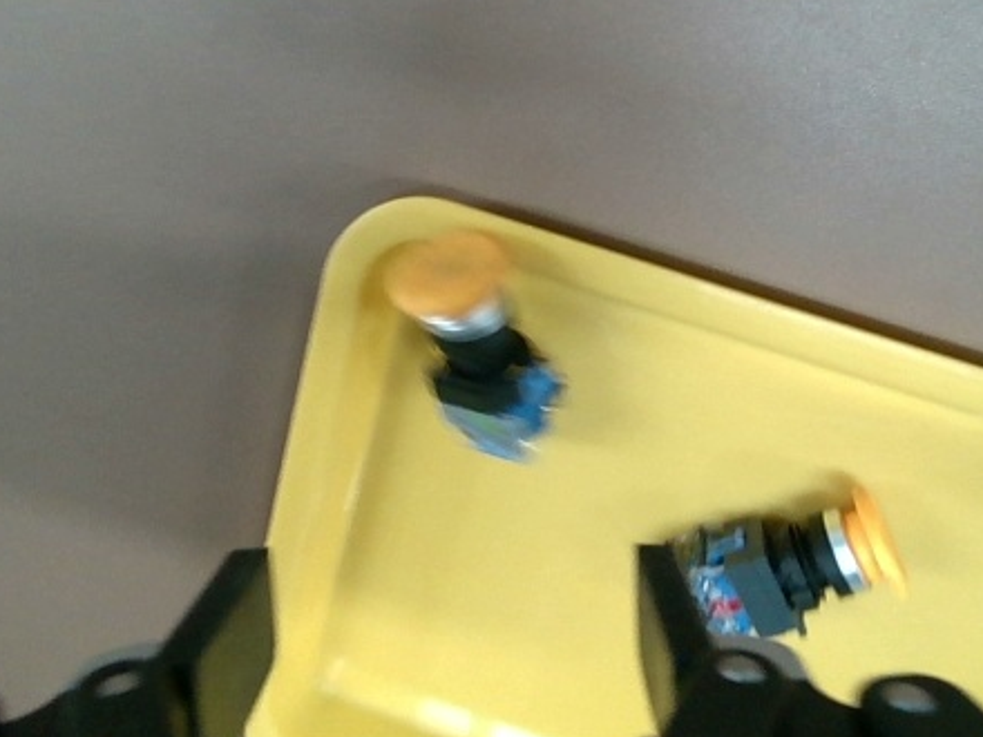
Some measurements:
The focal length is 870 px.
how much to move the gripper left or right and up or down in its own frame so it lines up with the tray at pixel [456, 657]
Move 0.4 inches to the left and 5.1 inches down.
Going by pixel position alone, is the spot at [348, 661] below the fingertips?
Yes.
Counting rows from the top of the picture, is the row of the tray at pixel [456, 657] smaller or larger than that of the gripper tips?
The row number is larger for the tray at pixel [456, 657].
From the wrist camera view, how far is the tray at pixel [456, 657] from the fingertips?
My estimate: 9.0 inches.
